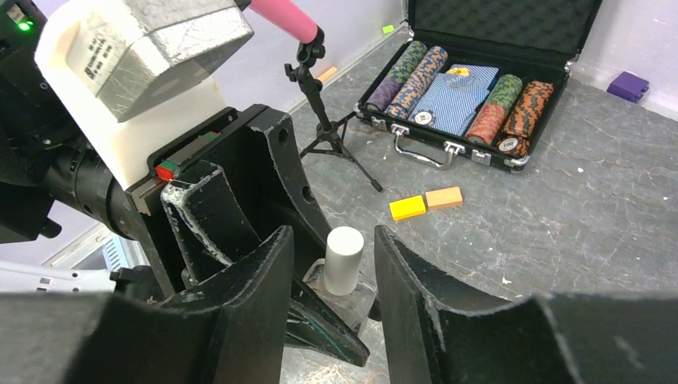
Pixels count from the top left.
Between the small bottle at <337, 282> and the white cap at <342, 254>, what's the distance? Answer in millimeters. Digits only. 21
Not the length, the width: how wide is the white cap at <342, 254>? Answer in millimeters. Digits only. 14
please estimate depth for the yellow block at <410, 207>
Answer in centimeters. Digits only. 52.1
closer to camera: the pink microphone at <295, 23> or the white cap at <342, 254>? white cap
